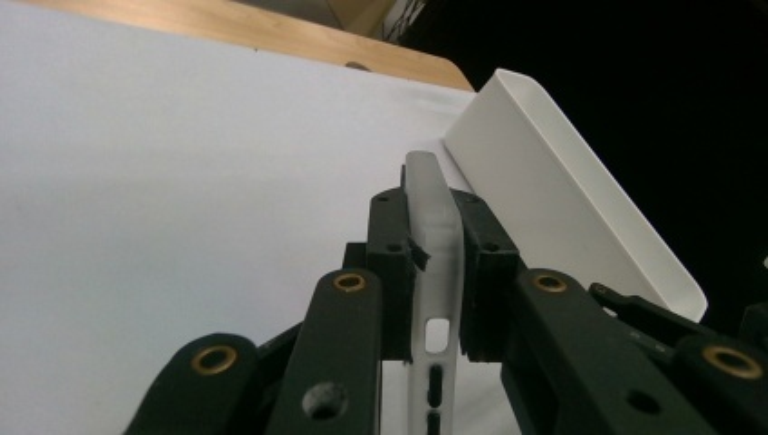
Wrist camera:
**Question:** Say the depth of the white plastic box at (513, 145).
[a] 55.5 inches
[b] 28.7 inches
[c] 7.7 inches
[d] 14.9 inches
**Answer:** [d]

